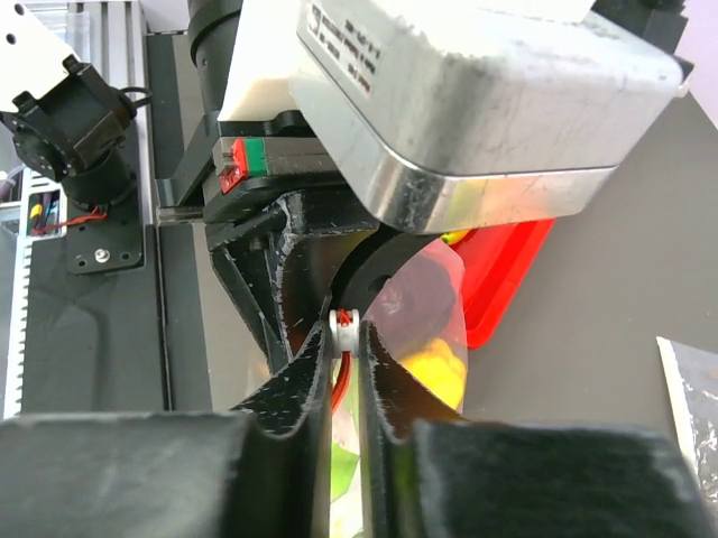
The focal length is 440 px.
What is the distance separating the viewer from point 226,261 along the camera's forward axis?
169mm

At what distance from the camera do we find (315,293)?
0.129 metres

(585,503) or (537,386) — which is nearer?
(585,503)

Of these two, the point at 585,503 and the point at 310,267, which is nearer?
the point at 585,503

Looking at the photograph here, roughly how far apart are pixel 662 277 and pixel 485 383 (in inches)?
9.95

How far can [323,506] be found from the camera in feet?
0.191

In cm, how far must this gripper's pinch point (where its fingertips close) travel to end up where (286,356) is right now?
2.8

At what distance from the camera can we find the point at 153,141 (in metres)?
0.508

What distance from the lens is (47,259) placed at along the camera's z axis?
1.404ft

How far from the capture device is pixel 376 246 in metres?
0.117

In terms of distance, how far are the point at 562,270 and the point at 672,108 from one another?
0.339 metres

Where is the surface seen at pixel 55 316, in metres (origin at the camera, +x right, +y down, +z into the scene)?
(-0.283, 0.041, 0.406)

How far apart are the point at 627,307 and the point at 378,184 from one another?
0.505 meters

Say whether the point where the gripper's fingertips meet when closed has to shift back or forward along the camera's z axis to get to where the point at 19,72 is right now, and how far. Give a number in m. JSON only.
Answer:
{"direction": "forward", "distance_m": 0.159}

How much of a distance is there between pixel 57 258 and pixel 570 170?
0.492 m

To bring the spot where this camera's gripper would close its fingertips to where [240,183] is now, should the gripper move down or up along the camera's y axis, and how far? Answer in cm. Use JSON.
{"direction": "up", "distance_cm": 3.9}

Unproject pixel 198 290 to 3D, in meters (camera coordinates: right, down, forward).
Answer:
(-0.161, 0.018, 0.440)

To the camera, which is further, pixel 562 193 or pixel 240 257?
pixel 240 257

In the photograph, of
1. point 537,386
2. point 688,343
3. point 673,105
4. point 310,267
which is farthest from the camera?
point 673,105

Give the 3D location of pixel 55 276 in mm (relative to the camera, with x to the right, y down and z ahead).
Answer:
(-294, 3, 422)

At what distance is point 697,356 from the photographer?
1.480 ft

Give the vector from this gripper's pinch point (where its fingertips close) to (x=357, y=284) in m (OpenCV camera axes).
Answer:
(0.003, -0.017, -0.014)

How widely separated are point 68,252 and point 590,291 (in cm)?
54.0

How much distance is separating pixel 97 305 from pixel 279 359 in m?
0.326

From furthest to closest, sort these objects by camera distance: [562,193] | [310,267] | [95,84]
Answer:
[95,84] > [310,267] > [562,193]

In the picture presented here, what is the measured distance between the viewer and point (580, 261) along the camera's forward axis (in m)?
0.489

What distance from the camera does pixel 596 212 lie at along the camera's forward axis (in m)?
0.521
